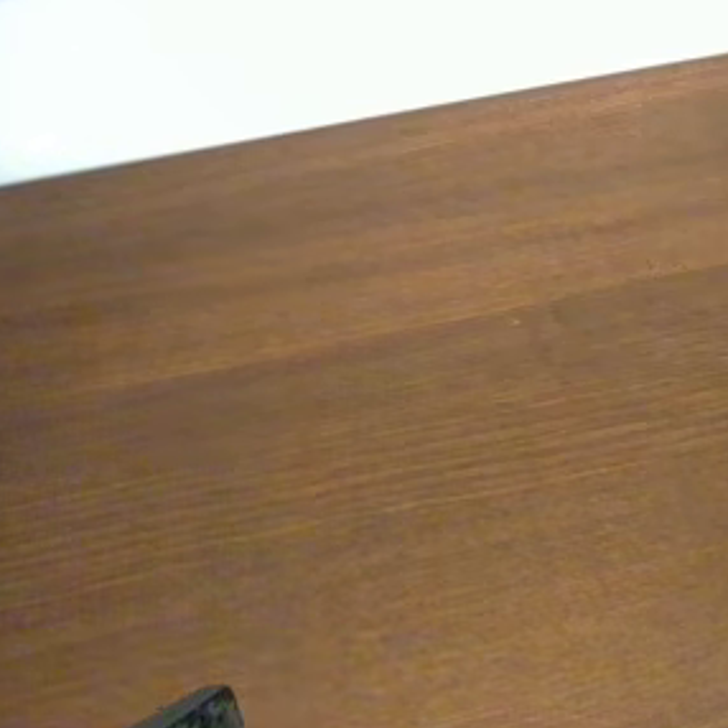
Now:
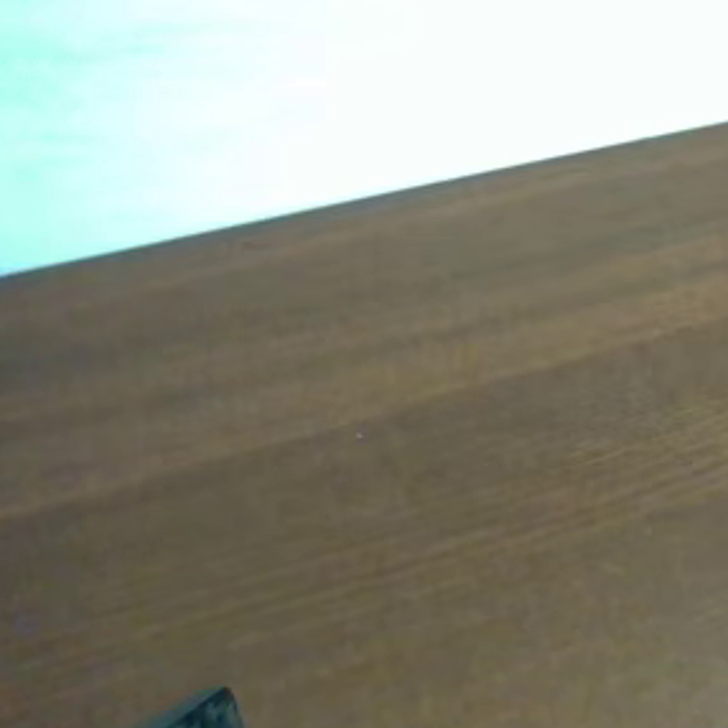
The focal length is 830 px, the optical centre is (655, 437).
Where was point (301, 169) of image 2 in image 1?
[474, 52]
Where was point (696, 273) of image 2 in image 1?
out of view
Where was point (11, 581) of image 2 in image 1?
[198, 431]
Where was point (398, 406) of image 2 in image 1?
[554, 295]
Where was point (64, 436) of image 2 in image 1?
[247, 302]
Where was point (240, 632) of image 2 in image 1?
[396, 499]
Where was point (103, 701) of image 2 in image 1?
[273, 548]
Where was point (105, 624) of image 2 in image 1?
[277, 479]
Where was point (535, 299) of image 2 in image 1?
[695, 197]
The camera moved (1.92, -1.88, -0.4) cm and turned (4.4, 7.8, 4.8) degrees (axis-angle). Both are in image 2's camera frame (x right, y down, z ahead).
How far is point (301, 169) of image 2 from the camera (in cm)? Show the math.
Same point in image 1: (474, 52)
Lens distortion: small
Corrected for the turn = (474, 52) rotated by (-4.4, -7.8, -4.8) degrees = (329, 134)
Parallax in y = 134 - 169 = -35 px
Pixels from centre = 134 - 437 = -303 px
Depth = (focal length * move down - pixels from centre * move ahead) / parallax = (830 * (-1.88) - (-303) * (-0.4)) / (-35) = (-1560.4 - 121.2) / (-35) = -1681.6 / (-35) = 48.0 cm
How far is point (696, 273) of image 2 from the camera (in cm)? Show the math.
Same point in image 1: out of view, so can't triangulate
Estimated depth ~ 53.0 cm
